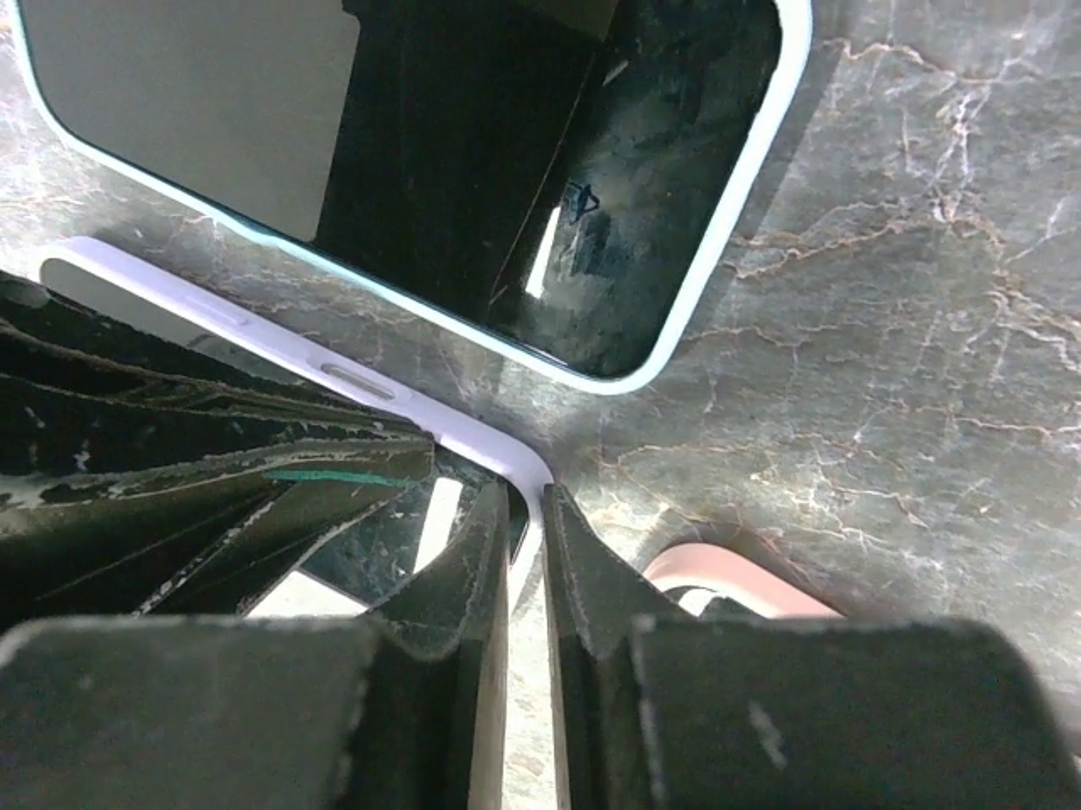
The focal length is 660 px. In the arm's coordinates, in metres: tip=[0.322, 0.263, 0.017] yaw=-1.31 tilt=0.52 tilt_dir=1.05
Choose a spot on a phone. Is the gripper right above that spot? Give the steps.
Phone: pixel (534, 184)
Going straight down, the gripper lands at: (528, 498)
Error right in the image ≈ 0.003 m
Error up in the image ≈ 0.070 m
Image right, in the arm's axes = (cos(yaw), sin(yaw)) = (cos(-1.31), sin(-1.31)) = (0.258, -0.966)
Image up, in the arm's axes = (-sin(yaw), cos(yaw)) = (0.966, 0.258)
Move = error right × image right + error up × image up = 0.003 × (0.258, -0.966) + 0.070 × (0.966, 0.258) = (0.068, 0.015) m
Goal = tip + move = (0.322, 0.263) + (0.068, 0.015) = (0.390, 0.278) m
Length of the move = √(0.068² + 0.015²) = 0.070 m
Lined up (within 0.02 m)? 0.070 ≥ 0.02, so no
